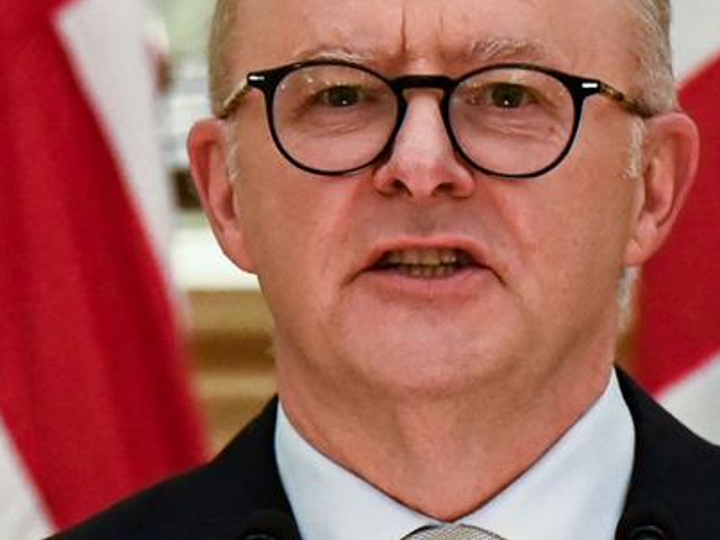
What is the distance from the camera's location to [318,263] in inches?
208

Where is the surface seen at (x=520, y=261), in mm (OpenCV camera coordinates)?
(156, -8, 5220)

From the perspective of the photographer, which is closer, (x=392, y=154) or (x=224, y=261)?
(x=392, y=154)

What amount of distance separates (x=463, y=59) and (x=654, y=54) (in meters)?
0.43

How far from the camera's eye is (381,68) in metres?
5.24

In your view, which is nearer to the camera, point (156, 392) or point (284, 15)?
point (284, 15)

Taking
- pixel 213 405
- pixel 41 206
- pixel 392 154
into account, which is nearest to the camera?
pixel 392 154

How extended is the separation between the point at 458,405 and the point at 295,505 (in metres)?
0.32

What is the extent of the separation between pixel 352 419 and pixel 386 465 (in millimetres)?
59

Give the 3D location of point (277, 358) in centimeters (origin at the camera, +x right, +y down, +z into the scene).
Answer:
(-8, 9, 556)

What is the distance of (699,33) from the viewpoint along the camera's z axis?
8.10 meters

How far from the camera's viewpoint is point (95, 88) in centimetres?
800

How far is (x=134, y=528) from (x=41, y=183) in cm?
230

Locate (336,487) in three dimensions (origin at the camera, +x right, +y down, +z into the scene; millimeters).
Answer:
(-24, 220, 5457)

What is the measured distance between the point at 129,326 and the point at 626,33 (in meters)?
2.66

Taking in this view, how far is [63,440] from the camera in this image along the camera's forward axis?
7.91 meters

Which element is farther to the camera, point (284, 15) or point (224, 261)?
point (224, 261)

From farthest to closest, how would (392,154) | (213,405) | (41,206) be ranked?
1. (213,405)
2. (41,206)
3. (392,154)

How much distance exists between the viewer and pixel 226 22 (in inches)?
225

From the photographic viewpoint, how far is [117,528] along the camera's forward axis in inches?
222

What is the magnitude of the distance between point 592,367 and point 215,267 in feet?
13.6

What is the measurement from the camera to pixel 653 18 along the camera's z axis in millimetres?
5617

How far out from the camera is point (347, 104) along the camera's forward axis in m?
5.23
